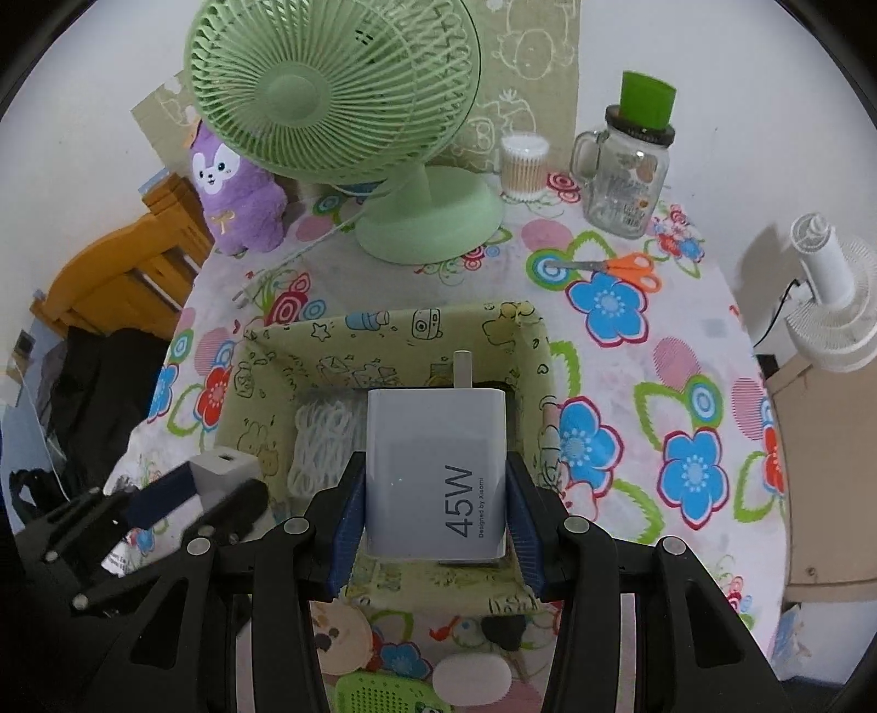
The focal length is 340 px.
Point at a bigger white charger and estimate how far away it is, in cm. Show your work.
Pixel: (436, 472)
Opposite edges: (366, 457), (506, 457)
Size in the image = 506 - 366 = 140 px
Actual size: about 4.5 cm
Depth = focal length * actual size / size in the image = 340 * 4.5 / 140 = 10.9 cm
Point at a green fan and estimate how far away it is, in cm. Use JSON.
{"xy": [351, 105], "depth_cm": 15.0}
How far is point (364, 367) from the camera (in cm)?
23.1
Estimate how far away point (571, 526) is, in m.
0.075
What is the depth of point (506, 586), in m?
0.140
